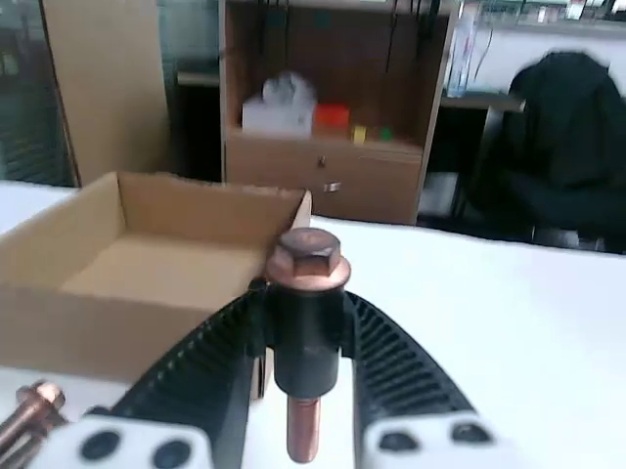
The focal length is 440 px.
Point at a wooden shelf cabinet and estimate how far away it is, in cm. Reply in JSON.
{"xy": [334, 166], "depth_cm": 113.5}
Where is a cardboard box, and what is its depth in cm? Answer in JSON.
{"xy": [60, 294], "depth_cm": 19.6}
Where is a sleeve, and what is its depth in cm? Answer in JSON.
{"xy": [304, 338], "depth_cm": 11.6}
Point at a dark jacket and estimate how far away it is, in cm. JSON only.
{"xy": [572, 118], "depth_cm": 160.2}
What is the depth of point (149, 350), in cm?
20.5
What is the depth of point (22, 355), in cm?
21.6
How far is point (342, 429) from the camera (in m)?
0.20
